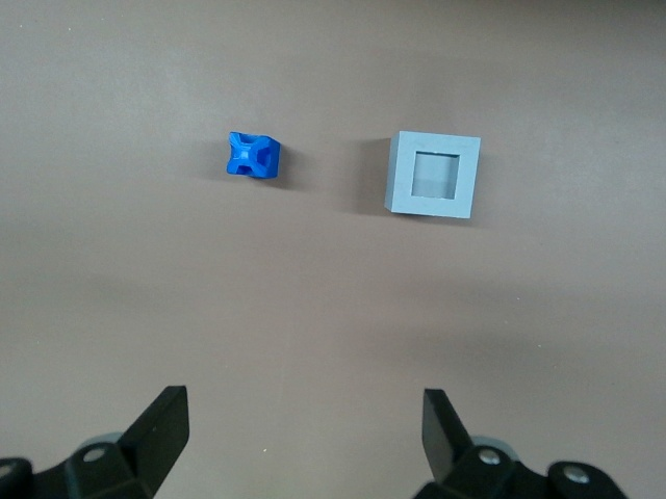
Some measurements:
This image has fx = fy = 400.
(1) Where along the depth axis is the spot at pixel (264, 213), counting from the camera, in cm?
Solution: Roughly 53.1 centimetres.
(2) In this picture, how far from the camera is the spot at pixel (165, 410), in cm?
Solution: That's 12.2 centimetres.
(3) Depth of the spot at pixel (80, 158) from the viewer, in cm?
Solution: Roughly 51.5 centimetres from the viewpoint.
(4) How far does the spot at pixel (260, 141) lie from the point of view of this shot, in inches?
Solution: Roughly 17.5 inches.
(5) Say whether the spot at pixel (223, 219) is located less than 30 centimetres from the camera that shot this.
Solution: No
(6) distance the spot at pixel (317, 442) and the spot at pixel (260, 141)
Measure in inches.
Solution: I get 17.0 inches.
